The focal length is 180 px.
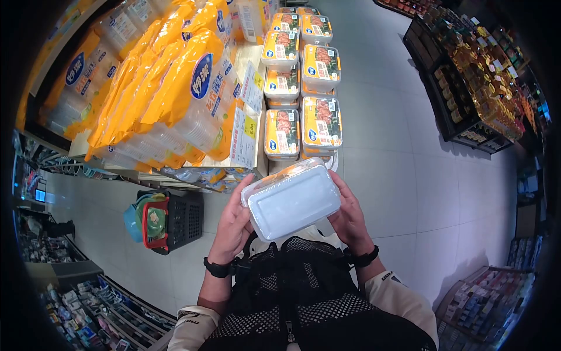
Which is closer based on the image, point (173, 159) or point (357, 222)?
point (357, 222)

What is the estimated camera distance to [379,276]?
31.9cm

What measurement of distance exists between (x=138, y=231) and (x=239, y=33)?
1110 millimetres

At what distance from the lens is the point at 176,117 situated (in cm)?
27.1

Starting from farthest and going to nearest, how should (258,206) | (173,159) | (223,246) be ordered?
(173,159) > (223,246) > (258,206)

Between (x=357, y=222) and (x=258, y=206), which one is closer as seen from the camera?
(x=258, y=206)

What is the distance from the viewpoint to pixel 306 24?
513 millimetres

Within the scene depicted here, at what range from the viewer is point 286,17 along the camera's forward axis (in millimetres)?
530

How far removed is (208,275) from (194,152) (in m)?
0.319

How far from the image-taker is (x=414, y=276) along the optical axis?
1.460m

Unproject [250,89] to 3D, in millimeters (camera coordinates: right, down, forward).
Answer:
(-97, -245, 466)

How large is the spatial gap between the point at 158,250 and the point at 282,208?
90.3 centimetres

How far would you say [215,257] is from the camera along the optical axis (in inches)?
12.39

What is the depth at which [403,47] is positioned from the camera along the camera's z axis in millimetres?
1807

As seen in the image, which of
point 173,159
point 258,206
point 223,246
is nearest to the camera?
point 258,206

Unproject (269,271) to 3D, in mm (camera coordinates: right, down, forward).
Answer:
(-37, 229, 386)

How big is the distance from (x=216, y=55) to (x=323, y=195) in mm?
379

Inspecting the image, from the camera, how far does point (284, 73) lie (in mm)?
549

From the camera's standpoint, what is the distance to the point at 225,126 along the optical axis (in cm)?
44.0

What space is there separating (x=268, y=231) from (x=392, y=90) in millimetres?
2125

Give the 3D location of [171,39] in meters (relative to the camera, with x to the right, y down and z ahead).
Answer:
(-0.303, -0.361, 0.304)

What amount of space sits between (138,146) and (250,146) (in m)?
0.303
